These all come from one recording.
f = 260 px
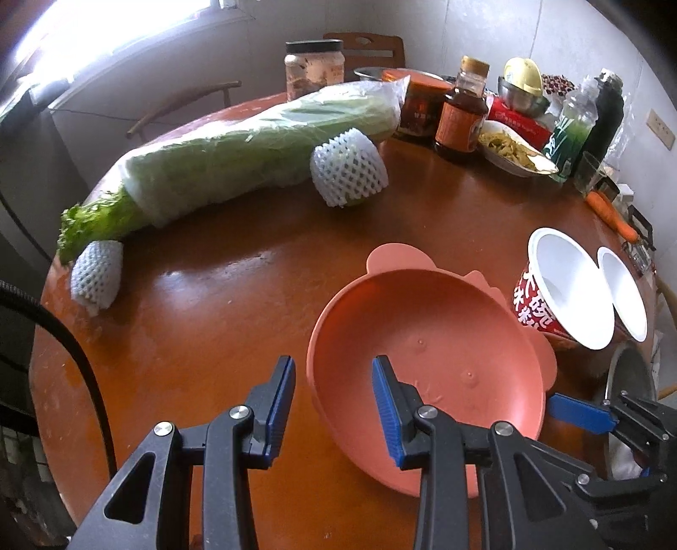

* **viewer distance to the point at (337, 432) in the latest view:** 12 centimeters
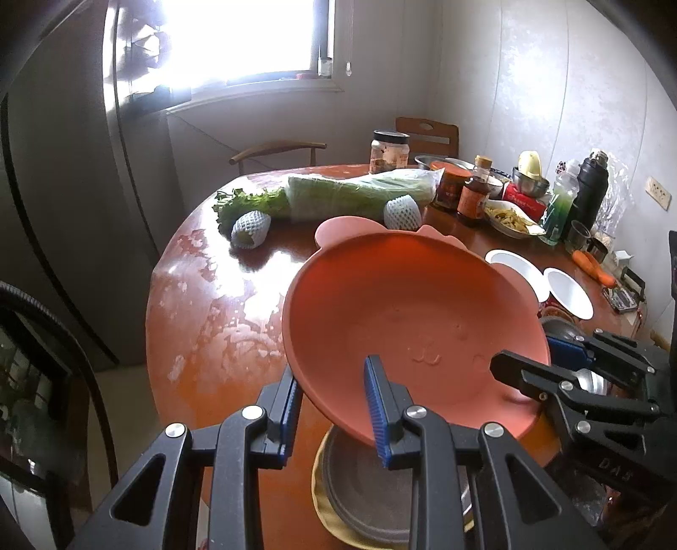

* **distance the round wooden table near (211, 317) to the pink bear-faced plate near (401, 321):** 23 centimeters
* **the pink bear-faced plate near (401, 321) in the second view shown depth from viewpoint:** 15 centimeters
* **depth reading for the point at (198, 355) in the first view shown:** 16 centimeters
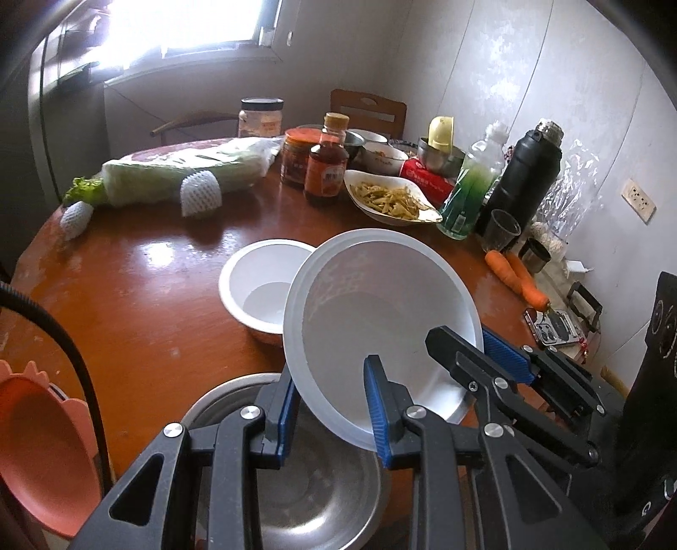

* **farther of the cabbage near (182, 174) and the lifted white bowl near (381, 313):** the cabbage
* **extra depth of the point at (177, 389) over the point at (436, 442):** 12 centimeters
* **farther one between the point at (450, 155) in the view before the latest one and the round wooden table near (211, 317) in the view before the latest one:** the point at (450, 155) in the view before the latest one
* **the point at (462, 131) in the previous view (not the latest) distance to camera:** 114 centimeters
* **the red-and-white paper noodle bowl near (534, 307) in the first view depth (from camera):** 15 centimeters
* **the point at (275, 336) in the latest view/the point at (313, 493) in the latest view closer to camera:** the point at (313, 493) in the latest view
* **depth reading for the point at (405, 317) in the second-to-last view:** 15 centimeters
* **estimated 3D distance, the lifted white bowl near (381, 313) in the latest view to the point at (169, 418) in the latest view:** 19 centimeters
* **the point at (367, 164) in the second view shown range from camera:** 74 centimeters
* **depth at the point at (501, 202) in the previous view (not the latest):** 54 centimeters
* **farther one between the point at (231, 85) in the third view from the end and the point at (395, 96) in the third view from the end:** the point at (231, 85) in the third view from the end
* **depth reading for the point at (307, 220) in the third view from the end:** 22 centimeters
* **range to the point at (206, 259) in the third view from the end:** 20 centimeters
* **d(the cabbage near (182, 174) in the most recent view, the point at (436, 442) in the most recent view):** 41 centimeters
